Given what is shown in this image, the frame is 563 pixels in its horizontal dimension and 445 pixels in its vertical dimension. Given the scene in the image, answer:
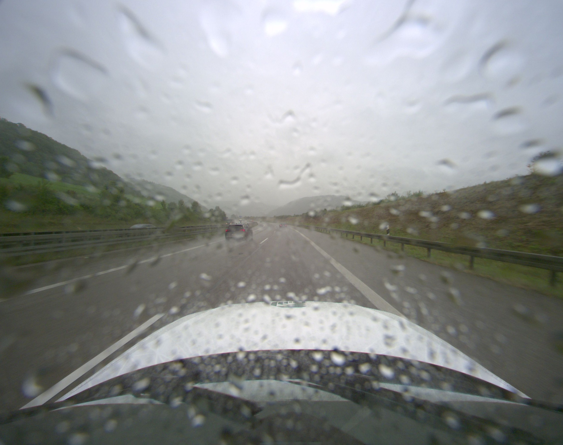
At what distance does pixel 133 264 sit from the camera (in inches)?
330

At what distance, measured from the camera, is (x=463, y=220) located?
13.9 metres

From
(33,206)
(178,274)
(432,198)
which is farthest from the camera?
(33,206)

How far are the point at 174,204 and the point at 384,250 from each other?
7299 centimetres

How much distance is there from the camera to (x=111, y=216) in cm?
4151

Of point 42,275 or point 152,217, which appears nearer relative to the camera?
point 42,275

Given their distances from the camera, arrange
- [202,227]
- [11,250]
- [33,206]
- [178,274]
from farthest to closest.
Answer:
[33,206] > [202,227] > [11,250] > [178,274]

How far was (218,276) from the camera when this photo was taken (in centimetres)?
606

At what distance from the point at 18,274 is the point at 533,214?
72.1 ft

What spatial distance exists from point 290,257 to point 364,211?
33.5 m

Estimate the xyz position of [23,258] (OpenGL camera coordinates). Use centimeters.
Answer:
(-1019, -141, -819)

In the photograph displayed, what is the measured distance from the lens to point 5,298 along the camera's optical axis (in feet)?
15.0

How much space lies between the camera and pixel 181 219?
6905 centimetres

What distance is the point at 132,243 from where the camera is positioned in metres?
14.0

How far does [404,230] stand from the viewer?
18.4 metres

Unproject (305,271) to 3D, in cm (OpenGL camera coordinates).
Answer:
(64, -156, -665)

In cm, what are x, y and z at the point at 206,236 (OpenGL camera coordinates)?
(-963, -182, -2559)

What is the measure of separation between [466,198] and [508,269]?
41.9 feet

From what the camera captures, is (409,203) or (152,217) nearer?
(409,203)

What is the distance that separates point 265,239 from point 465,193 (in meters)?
18.0

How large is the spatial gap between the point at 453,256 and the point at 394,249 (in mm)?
2516

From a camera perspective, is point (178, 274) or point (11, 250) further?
point (11, 250)

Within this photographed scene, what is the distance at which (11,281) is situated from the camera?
7.68m
